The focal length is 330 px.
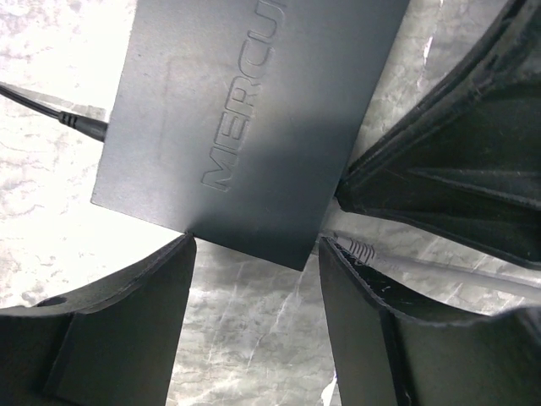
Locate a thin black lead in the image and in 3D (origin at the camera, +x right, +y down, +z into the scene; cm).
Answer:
(72,123), at (-9.5, -4.0, 15.8)

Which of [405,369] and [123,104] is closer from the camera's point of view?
[405,369]

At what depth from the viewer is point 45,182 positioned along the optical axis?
16.6cm

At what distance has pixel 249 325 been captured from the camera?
0.185 metres

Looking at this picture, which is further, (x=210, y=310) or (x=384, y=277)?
(x=210, y=310)

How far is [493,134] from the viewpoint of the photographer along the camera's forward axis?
0.099m

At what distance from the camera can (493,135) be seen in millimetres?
99

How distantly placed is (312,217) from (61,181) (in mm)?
127

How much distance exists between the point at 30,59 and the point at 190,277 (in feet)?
0.415

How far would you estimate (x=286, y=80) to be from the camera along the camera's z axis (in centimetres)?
13.4

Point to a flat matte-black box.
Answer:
(245, 110)

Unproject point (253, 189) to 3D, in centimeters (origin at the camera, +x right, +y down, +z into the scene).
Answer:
(-0.7, -0.7, 14.3)

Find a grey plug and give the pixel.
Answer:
[359,251]

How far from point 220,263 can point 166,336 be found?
0.222ft

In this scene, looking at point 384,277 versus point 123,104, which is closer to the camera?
point 384,277

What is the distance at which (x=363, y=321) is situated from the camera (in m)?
0.083

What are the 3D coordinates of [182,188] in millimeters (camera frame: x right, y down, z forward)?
(-37, -7, 142)

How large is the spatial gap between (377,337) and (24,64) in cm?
18.6

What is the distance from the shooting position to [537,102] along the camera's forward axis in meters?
0.087

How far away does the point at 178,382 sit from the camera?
19.3cm
